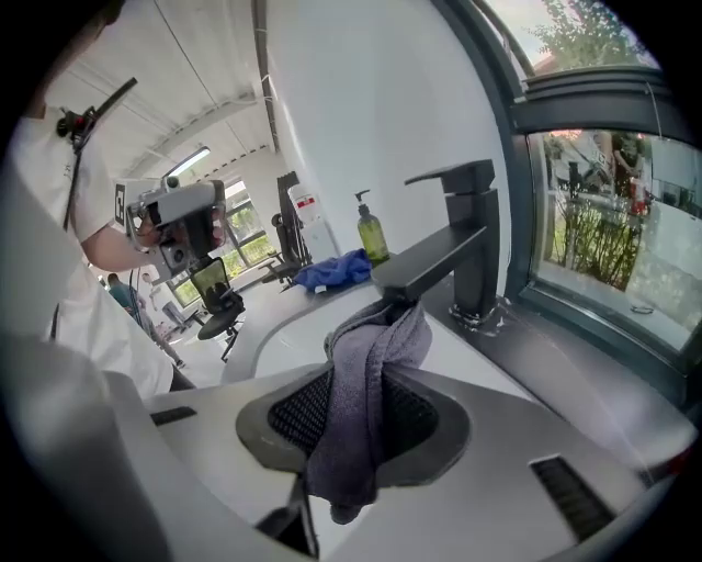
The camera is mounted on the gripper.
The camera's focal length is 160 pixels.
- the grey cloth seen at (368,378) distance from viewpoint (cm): 8.8
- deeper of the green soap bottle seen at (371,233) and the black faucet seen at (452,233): green soap bottle
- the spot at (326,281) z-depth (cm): 40.0
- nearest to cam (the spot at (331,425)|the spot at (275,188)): spot at (331,425)
